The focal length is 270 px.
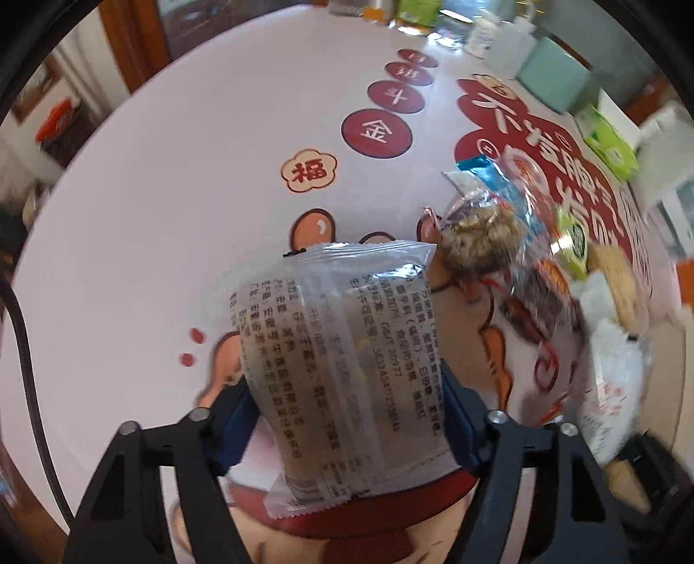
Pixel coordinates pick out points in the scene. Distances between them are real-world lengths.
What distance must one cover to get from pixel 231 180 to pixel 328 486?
17.8 centimetres

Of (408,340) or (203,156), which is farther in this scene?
(203,156)

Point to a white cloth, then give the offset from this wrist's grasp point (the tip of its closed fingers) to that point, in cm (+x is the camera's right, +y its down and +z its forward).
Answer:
(196, 195), offset (-9.7, -9.9, 1.6)

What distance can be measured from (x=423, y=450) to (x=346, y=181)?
0.155 metres

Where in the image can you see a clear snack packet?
(343, 369)

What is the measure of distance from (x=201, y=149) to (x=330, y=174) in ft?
0.337

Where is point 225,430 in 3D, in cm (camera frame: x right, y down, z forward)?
(-3.8, 4.3, 7.0)

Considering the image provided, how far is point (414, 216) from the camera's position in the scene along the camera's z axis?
0.159m

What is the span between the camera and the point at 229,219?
14.5 cm

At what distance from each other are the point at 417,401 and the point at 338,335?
0.039 m

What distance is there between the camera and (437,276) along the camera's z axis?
5.91 inches

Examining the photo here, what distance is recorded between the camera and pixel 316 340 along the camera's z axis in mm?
87

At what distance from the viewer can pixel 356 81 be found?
19.6 cm

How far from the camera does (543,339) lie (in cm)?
12.7

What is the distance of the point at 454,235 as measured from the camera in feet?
0.444

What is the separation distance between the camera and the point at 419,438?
3.60 inches

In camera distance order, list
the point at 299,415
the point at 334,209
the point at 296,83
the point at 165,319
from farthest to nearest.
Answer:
1. the point at 296,83
2. the point at 334,209
3. the point at 165,319
4. the point at 299,415

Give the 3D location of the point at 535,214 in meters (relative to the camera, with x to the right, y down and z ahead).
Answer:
(0.122, -0.051, 0.133)

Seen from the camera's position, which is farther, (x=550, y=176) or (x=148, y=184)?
(x=550, y=176)
